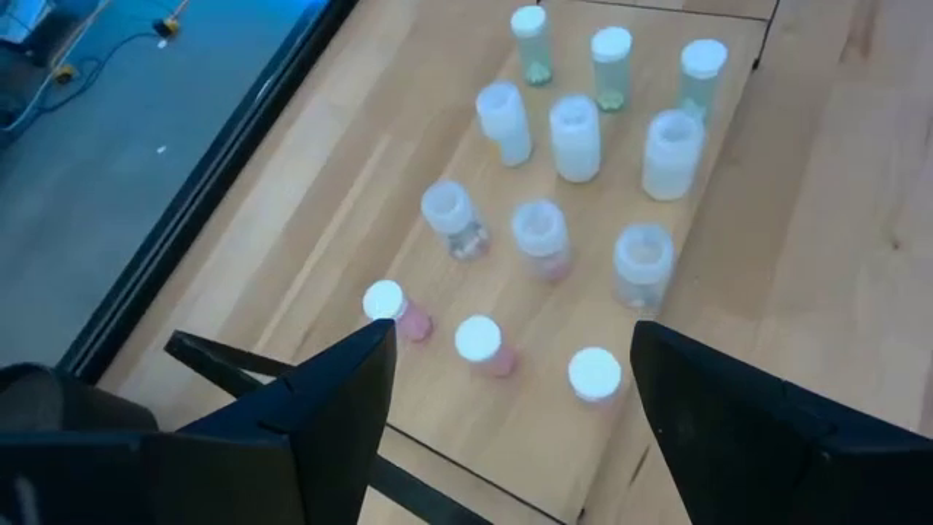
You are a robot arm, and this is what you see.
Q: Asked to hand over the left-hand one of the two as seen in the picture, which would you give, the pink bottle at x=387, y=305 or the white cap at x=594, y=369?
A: The pink bottle.
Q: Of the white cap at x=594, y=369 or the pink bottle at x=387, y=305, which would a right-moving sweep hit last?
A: The white cap.
